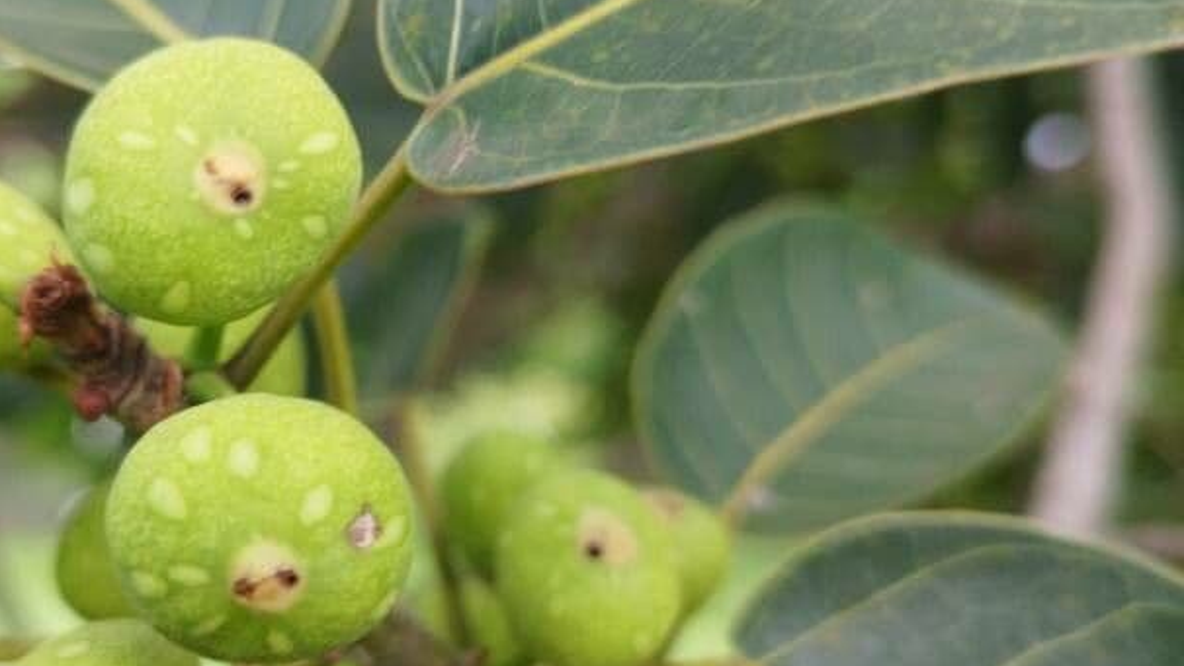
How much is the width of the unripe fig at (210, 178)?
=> 17 mm
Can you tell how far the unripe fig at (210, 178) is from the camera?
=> 161 mm
